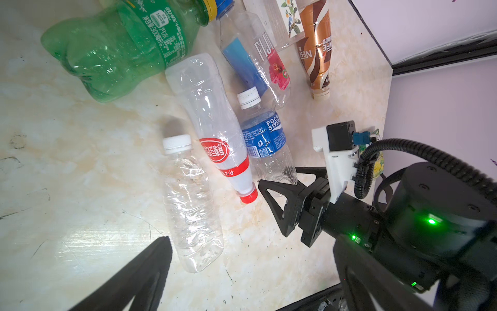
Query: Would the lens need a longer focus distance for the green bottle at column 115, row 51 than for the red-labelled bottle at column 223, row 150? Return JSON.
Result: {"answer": "no"}
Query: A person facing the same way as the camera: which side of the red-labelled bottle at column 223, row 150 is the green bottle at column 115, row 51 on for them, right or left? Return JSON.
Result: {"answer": "left"}
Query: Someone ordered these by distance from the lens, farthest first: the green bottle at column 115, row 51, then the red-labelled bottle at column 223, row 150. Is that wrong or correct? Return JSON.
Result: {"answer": "wrong"}
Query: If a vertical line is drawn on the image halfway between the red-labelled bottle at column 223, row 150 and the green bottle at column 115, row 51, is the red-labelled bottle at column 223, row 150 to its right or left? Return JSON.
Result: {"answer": "right"}
